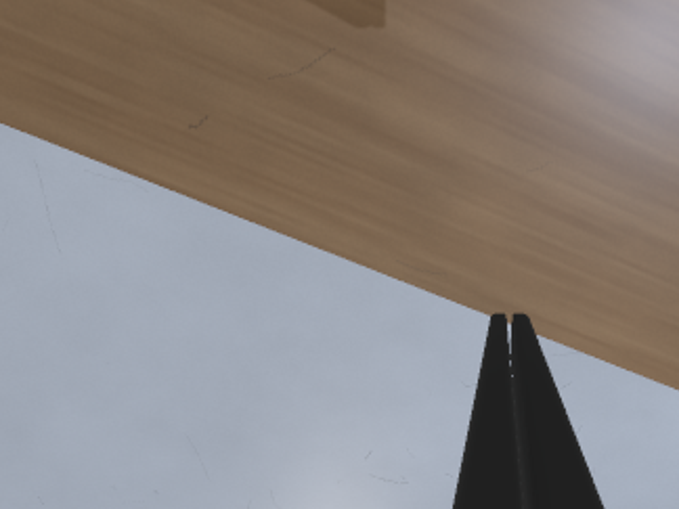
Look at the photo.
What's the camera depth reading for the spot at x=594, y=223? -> 8.2 inches
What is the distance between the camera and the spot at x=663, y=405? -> 9.7 inches
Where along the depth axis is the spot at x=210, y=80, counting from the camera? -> 7.7 inches
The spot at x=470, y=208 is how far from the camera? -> 8.3 inches
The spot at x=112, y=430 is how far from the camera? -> 10.7 inches
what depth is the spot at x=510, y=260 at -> 8.6 inches
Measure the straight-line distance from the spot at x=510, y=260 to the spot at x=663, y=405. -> 2.9 inches
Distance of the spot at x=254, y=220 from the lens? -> 8.6 inches
